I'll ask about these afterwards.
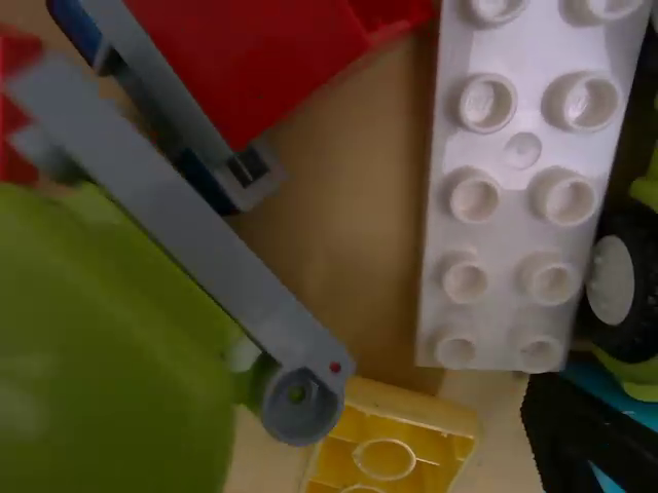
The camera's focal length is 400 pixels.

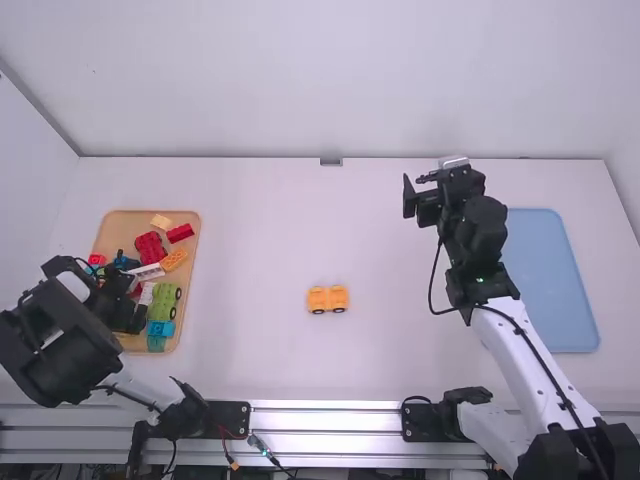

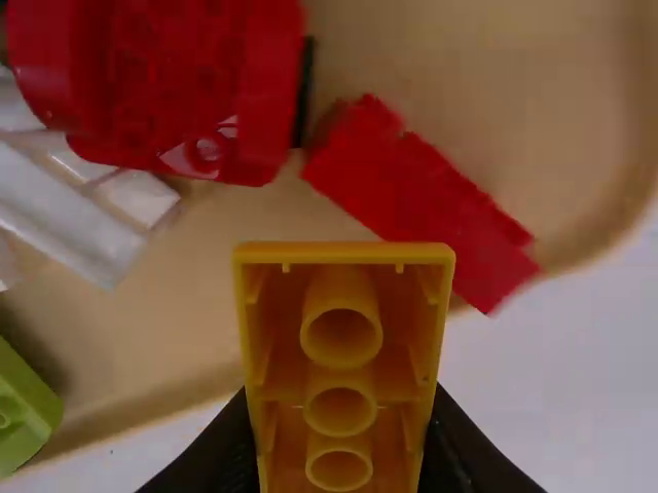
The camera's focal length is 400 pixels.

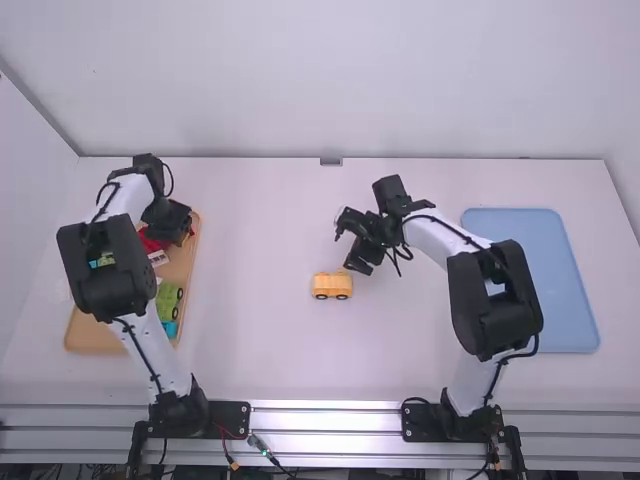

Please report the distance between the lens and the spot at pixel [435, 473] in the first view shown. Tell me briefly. Estimated at 9.6 centimetres.
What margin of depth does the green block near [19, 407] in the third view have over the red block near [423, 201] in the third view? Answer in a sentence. The green block near [19, 407] in the third view is 3.8 centimetres farther back.
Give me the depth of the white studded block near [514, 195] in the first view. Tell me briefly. Maybe 7.6 centimetres.
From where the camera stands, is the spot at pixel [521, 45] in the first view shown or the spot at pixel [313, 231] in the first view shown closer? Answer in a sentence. The spot at pixel [521, 45] in the first view shown is the nearer one.
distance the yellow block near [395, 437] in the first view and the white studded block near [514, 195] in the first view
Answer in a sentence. My estimate is 5.8 centimetres.
